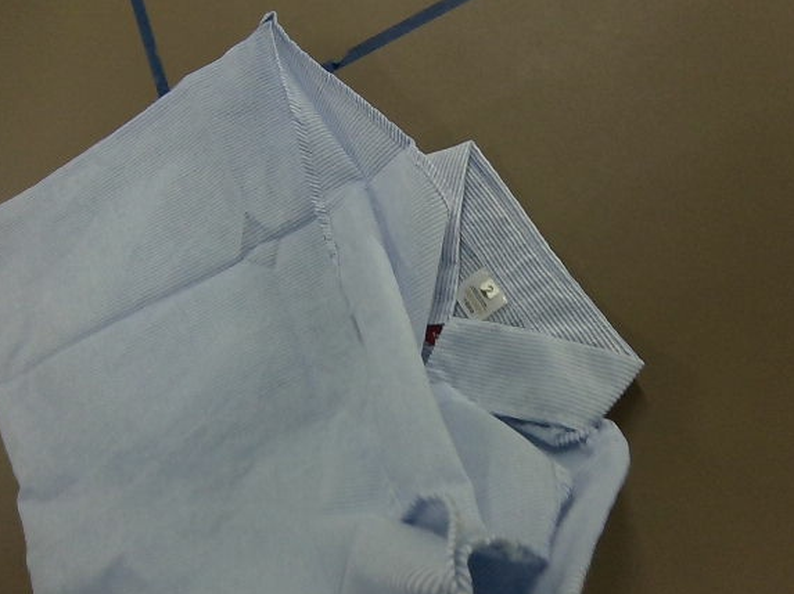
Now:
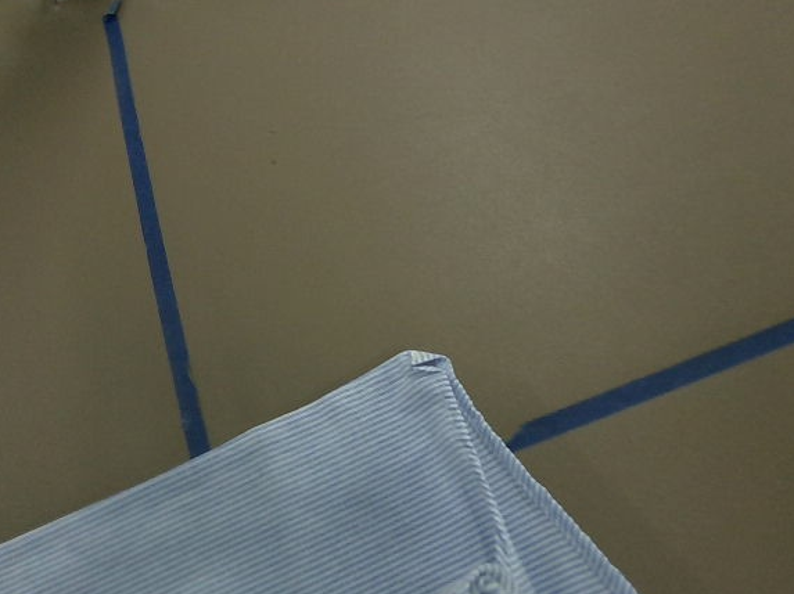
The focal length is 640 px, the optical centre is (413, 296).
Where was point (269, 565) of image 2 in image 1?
[205, 146]
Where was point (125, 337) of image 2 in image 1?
[120, 38]
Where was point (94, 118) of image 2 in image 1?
out of view
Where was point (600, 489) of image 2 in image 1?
[391, 80]
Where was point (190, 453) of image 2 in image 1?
[161, 96]
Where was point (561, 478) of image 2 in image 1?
[370, 77]
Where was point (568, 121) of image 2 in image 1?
out of view
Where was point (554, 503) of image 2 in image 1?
[358, 85]
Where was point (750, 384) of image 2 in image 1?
[491, 4]
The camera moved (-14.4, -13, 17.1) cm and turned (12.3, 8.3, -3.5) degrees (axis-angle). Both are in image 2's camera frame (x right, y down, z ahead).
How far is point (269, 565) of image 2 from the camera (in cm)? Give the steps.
Match in image 1: (205, 146)
Lens distortion: small
With the camera's turn undone = (205, 146) rotated by (-12.3, -8.3, 3.5) degrees = (110, 266)
Parallax in y = 266 − 565 = -299 px
Pixels from centre = 266 − 296 = -30 px
Depth = (focal length × move down − pixels from centre × move ahead) / parallax = (640 × (-13) − (-30) × 17.1) / (-299) = (-8320 − (-513)) / (-299) = -7807 / (-299) = 26.1 cm
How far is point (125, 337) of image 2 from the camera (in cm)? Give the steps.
Match in image 1: (120, 38)
Lens distortion: small
With the camera's turn undone = (120, 38) rotated by (-12.3, -8.3, 3.5) degrees = (36, 154)
Parallax in y = 154 − 337 = -183 px
Pixels from centre = 154 − 296 = -142 px
Depth = (focal length × move down − pixels from centre × move ahead) / parallax = (640 × (-13) − (-142) × 17.1) / (-183) = (-8320 − (-2428.2)) / (-183) = -5891.8 / (-183) = 32.2 cm
